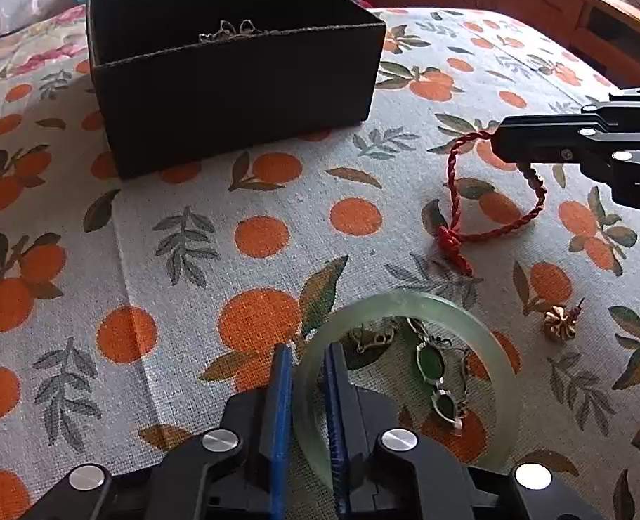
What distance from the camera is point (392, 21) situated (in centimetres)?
31.5

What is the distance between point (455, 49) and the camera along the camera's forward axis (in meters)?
0.298

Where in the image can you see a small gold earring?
[563, 320]

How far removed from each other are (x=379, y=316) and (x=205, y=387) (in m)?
0.059

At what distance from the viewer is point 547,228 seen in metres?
0.184

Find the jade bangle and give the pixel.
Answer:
[415, 390]

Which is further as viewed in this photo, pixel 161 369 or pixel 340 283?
pixel 340 283

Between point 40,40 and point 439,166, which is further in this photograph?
point 40,40

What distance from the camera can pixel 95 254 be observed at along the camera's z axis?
149 millimetres

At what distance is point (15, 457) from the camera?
0.326 feet

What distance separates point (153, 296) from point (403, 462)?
10.4 cm

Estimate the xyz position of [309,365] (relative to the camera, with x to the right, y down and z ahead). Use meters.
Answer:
(-0.003, 0.032, 0.130)

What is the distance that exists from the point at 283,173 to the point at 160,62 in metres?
0.072

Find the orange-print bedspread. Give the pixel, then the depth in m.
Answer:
(29,263), 0.143 m

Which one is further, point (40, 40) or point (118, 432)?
point (40, 40)

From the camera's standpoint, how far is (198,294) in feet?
0.474

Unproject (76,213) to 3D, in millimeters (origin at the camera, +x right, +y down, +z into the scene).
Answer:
(-102, -19, 161)

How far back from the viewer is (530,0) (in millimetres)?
1061

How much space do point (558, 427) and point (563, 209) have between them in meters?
0.116

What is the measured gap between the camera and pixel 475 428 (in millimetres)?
124
